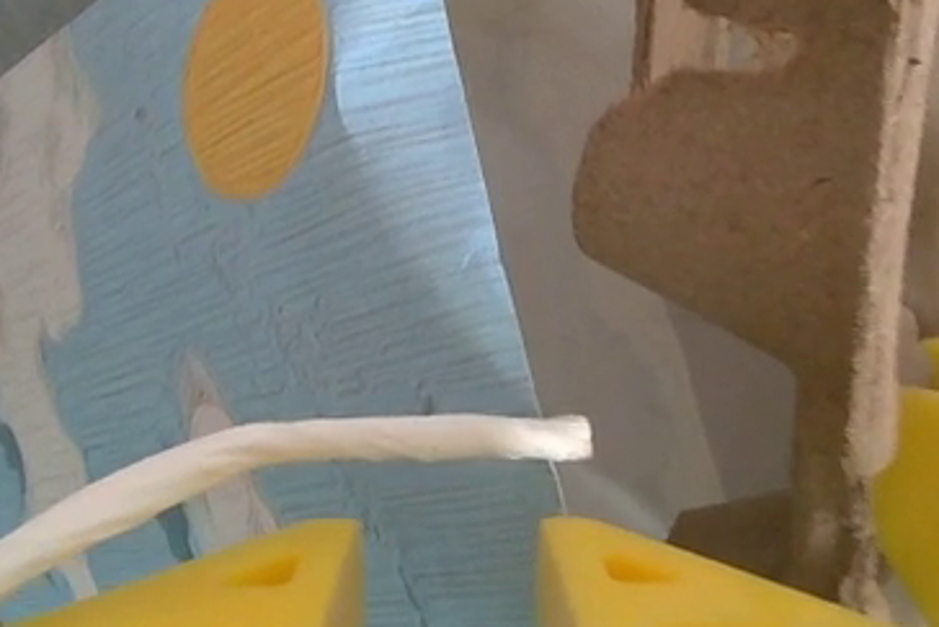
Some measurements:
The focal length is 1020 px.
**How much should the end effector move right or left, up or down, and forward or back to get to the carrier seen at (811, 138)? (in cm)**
4.0 centimeters right, 2.8 centimeters up, 3.5 centimeters forward

